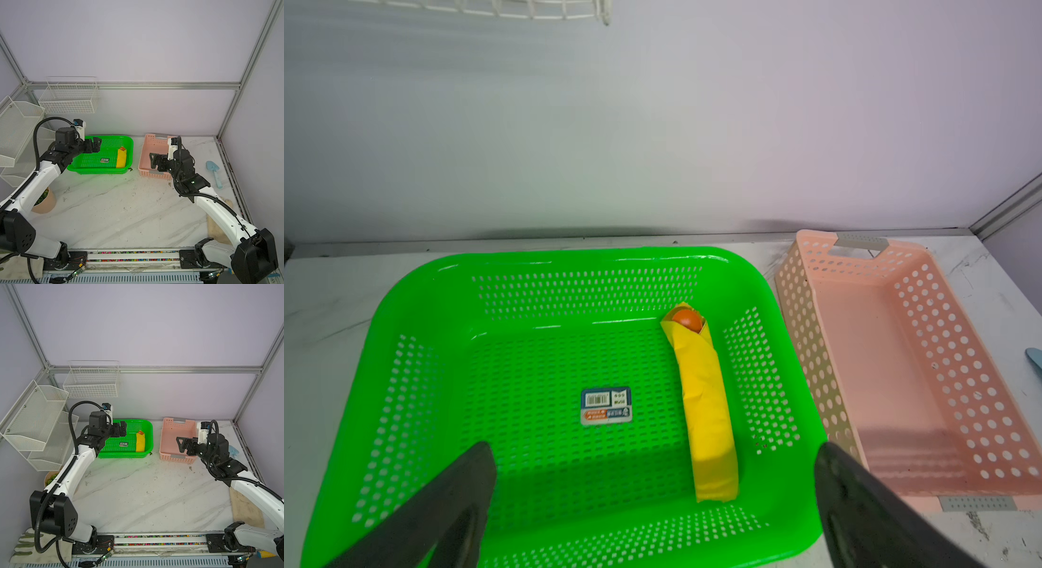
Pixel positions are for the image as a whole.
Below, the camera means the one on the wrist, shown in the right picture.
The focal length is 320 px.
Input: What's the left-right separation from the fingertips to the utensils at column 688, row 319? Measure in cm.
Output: 4 cm right
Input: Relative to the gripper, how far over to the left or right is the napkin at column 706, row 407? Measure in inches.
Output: 2 in right
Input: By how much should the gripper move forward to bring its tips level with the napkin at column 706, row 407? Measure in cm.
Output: Roughly 19 cm
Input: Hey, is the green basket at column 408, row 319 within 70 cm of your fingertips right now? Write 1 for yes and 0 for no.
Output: 1
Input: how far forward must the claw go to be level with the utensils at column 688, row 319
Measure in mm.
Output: Roughly 266 mm
